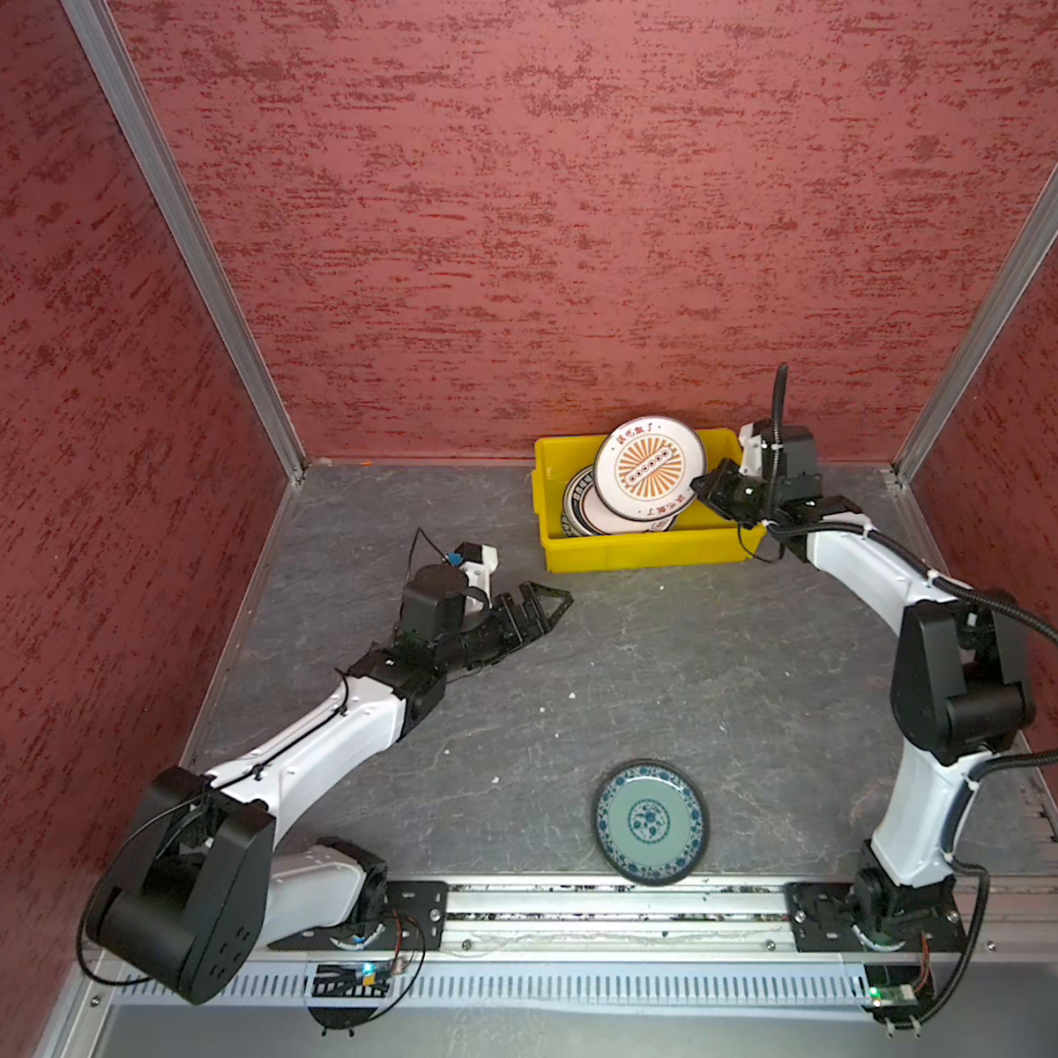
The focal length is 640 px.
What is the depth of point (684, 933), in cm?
74.9
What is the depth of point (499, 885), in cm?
78.6
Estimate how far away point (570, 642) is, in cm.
99.7
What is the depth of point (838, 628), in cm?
102.3
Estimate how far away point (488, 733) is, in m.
0.90
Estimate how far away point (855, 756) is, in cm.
89.2
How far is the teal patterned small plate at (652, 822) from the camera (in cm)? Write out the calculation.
Edge pixels: (594, 822), (709, 822)
Real size ≈ 14.7 cm
Size in the image = 709 − 594 = 115 px
Distance = focal length × real size / size in the image = 640 × 14.7 / 115 = 81.8 cm
